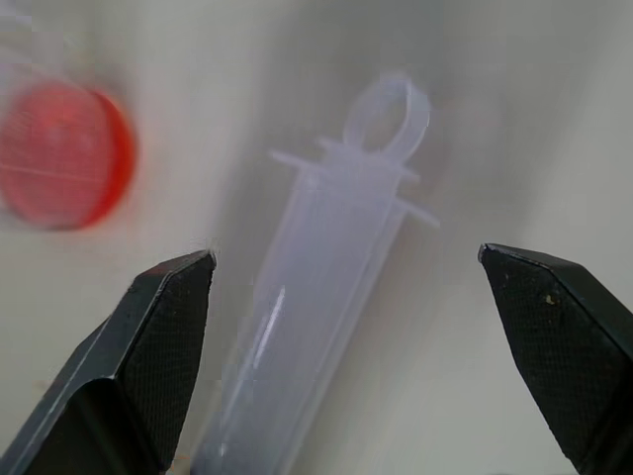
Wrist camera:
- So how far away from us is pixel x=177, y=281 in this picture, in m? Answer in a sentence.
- From the viewpoint of this photo, pixel x=177, y=281 is 0.076 meters away.
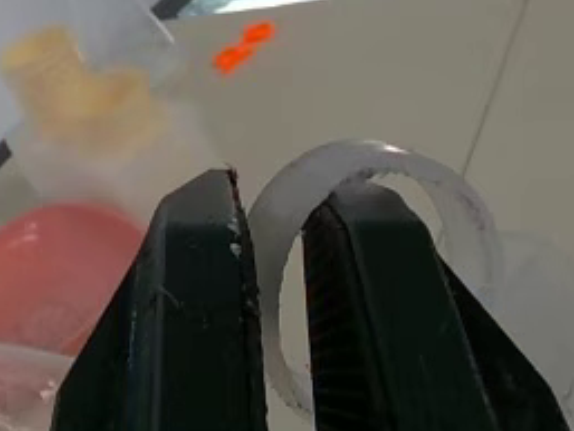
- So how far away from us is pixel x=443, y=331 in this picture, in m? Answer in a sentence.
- From the viewpoint of this photo, pixel x=443, y=331 is 0.071 meters away.
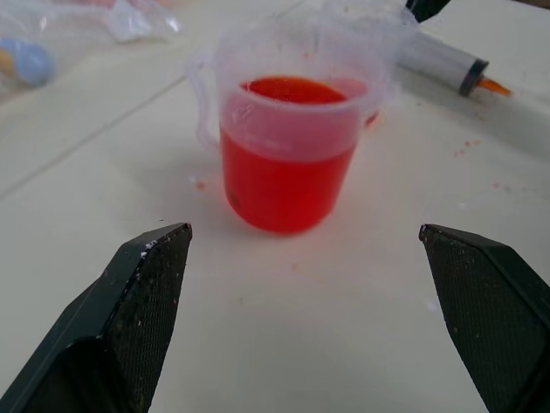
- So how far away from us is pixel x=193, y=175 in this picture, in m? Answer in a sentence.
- From the viewpoint of this photo, pixel x=193, y=175 is 0.260 meters away.
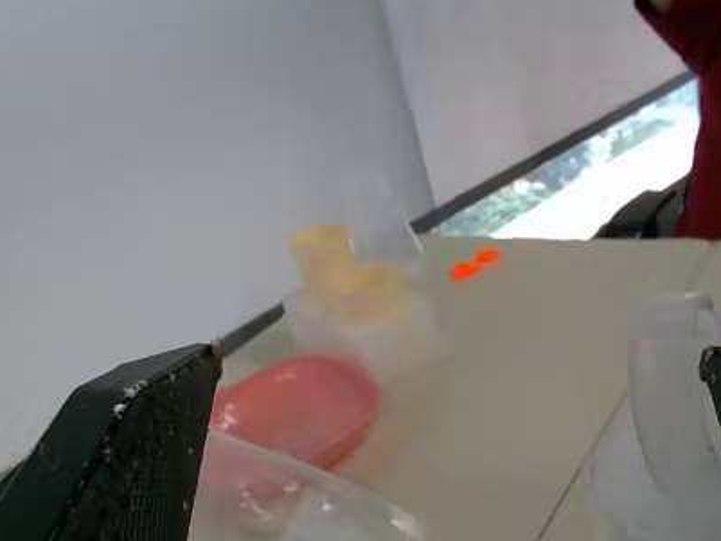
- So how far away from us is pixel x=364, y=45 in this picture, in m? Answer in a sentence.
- From the viewpoint of this photo, pixel x=364, y=45 is 1.027 meters away.
